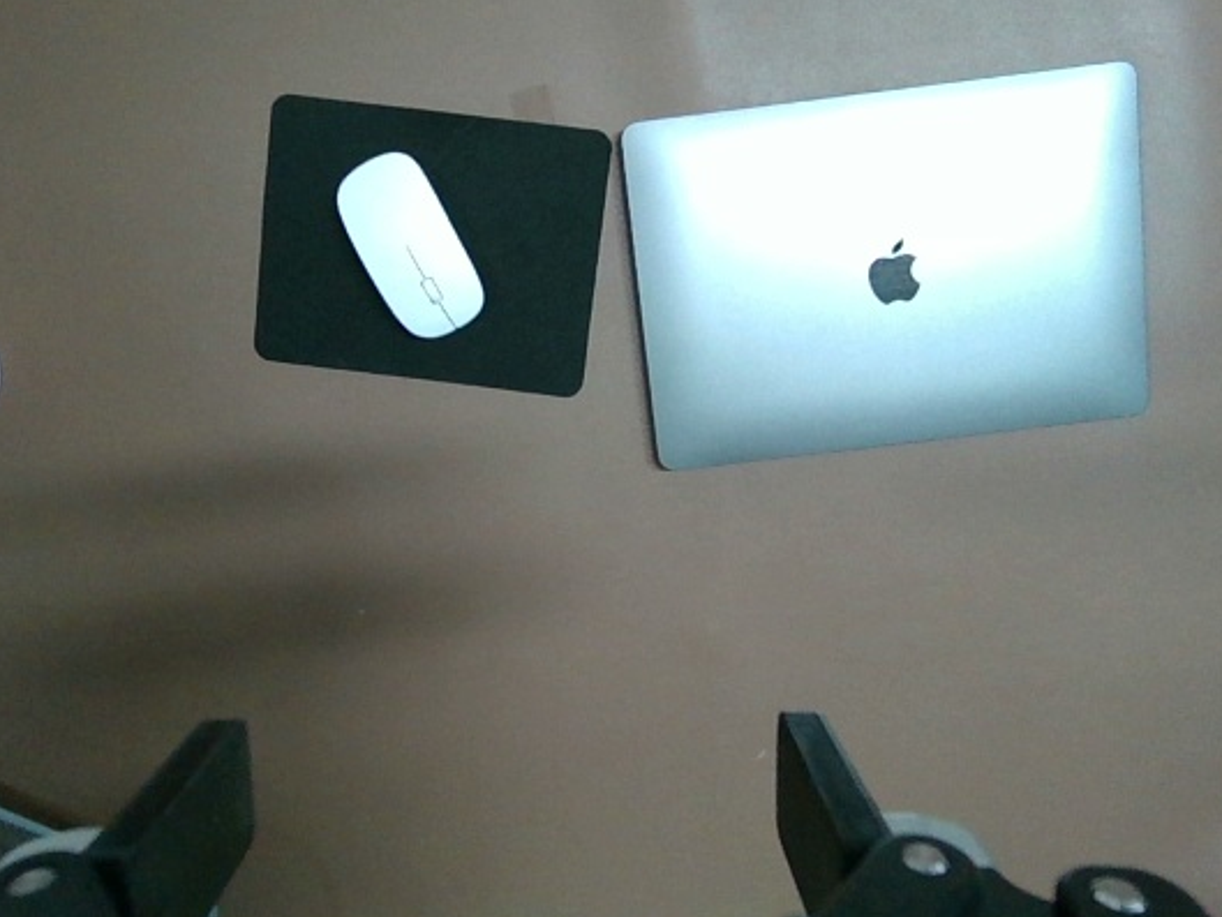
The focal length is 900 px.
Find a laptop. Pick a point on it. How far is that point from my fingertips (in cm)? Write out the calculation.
Where the fingertips would meet: at (519, 736), depth ≈ 16.4 cm
Laptop: at (883, 266), depth ≈ 53.7 cm
Forward = object depth - fingertip depth = 53.7 - 16.4 = 37.3 cm
Right of the fingertips ≈ 19.6 cm
Down from the fingertips ≈ -14.1 cm
Distance = sqrt(forward^2 + right^2 + down^2) = sqrt(37.3^2 + 19.6^2 + (-14.1)^2) = 44.4 cm
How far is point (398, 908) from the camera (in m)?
0.609
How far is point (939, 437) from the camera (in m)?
0.552
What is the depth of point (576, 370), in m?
0.555
